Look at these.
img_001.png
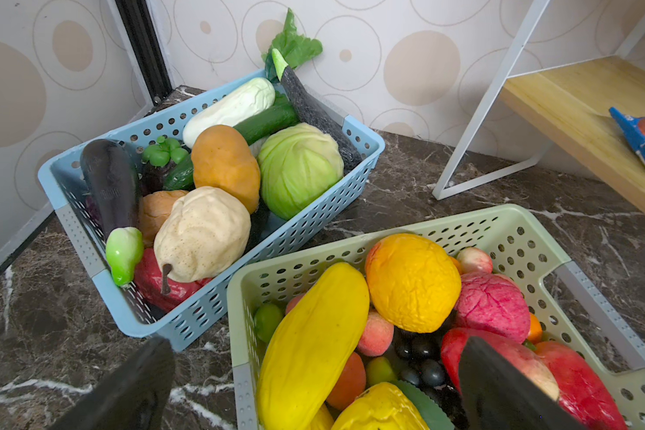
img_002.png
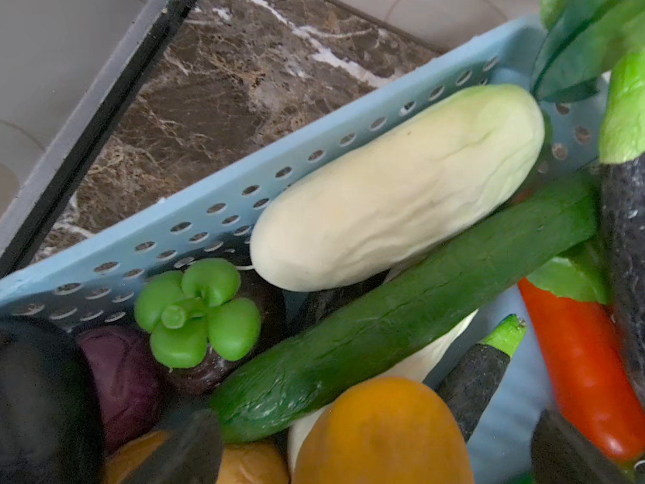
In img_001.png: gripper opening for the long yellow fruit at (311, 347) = 5.2 cm
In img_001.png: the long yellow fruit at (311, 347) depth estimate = 19.6 cm
